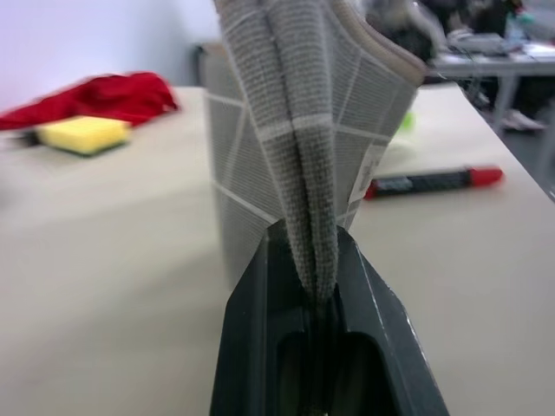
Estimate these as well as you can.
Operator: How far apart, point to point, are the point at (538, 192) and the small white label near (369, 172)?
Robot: about 9.7 in
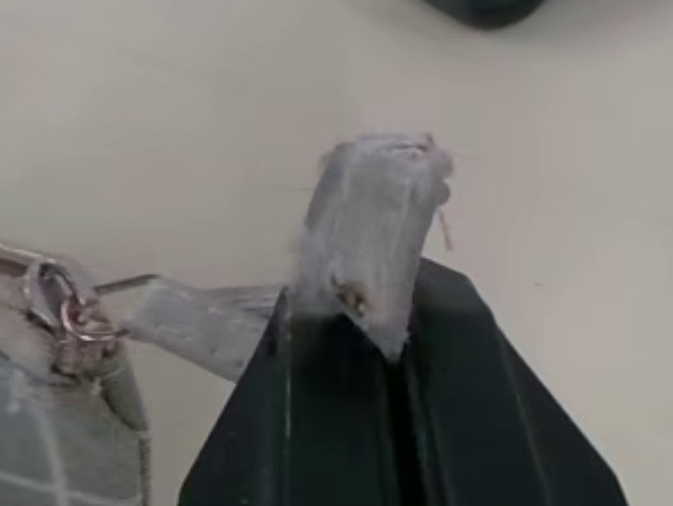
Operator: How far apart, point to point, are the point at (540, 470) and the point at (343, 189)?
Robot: about 1.2 in
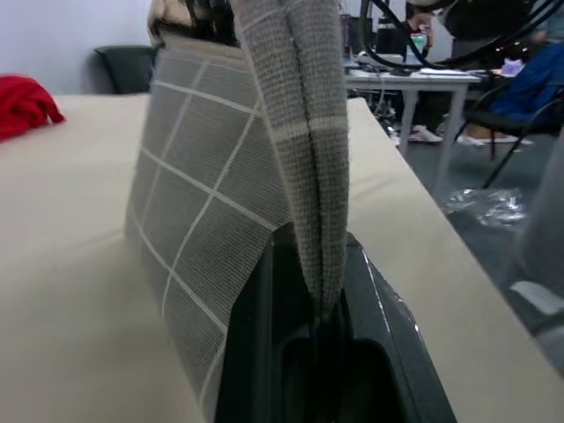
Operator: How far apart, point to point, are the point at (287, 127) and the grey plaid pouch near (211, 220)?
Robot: about 3.1 in
